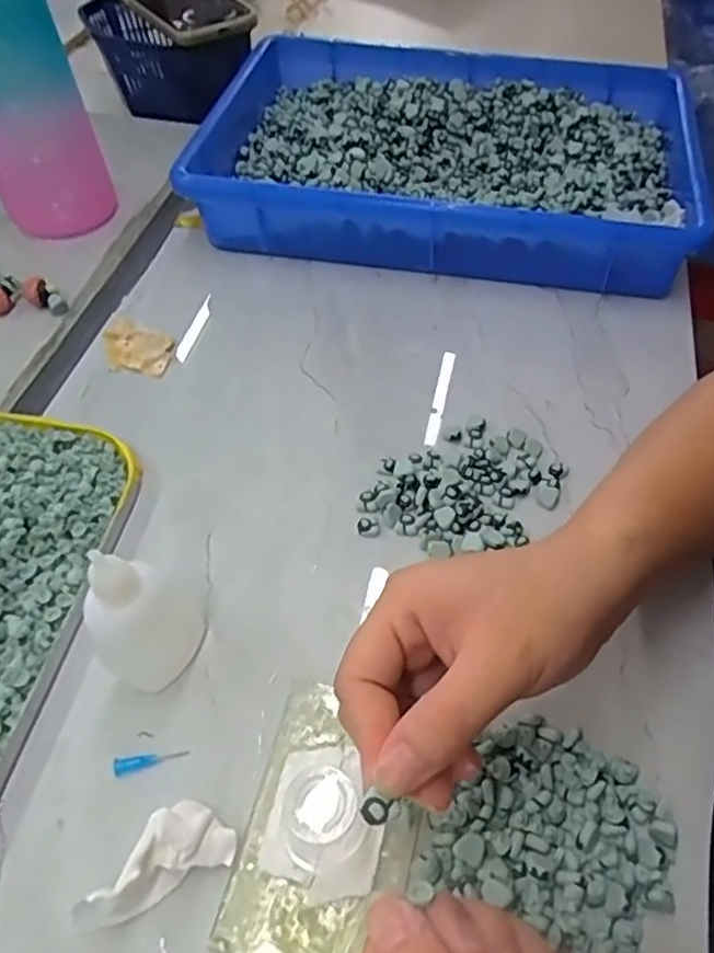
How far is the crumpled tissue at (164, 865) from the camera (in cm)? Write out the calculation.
Endpoints: (71, 921), (236, 832)
Real span ≈ 7.3 cm
Span in the image = √((236 − 71)² + (921 − 832)²) = 187 px
Focal length ≈ 680 px
Depth = focal length × real span / span in the image = 680 × 7.3 / 187 = 26.5 cm
